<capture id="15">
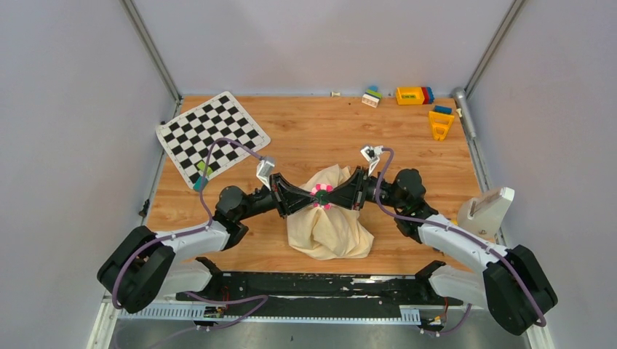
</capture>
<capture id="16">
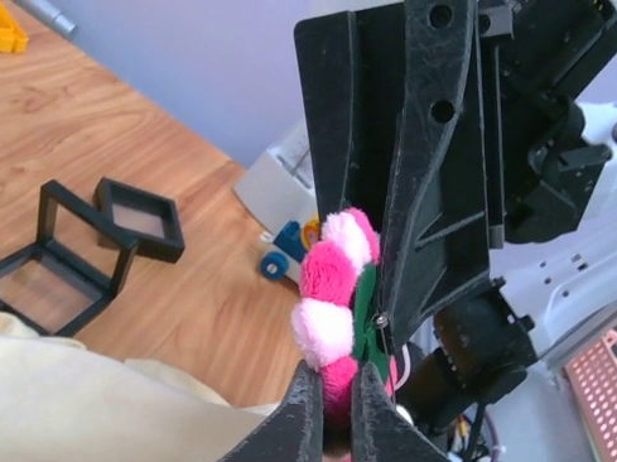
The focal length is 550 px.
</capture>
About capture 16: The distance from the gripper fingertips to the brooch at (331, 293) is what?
2.9 cm away.
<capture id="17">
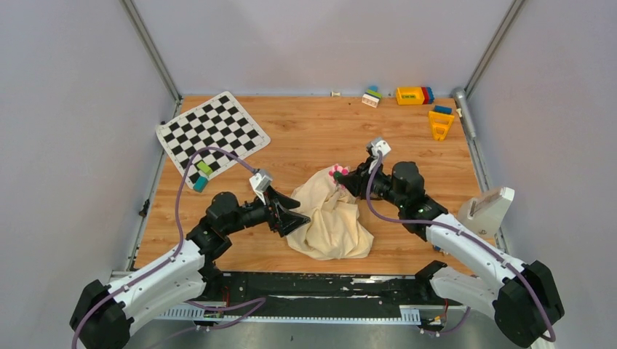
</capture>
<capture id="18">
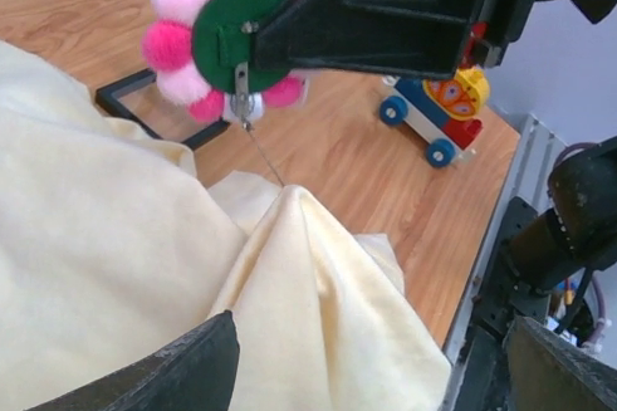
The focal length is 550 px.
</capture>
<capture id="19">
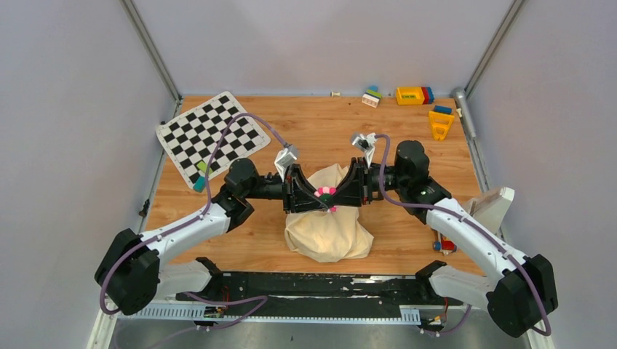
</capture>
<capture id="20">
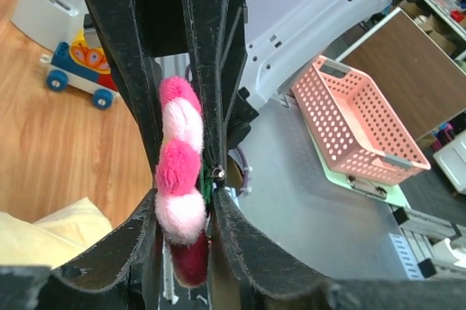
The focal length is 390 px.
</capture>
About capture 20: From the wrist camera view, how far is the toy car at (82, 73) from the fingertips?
Distance is 41.3 cm.
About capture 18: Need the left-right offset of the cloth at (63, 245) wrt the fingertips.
That's 11.7 cm to the left.
